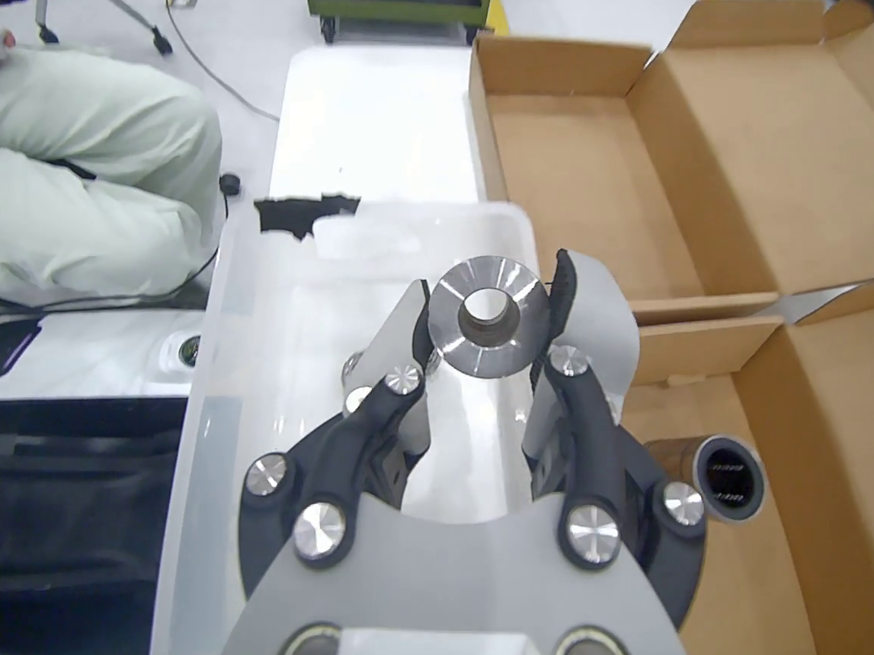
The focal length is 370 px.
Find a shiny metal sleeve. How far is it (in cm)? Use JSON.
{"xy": [489, 359], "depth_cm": 11.3}
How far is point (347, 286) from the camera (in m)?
0.32
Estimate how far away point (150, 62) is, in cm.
117.9
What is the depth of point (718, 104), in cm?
35.6
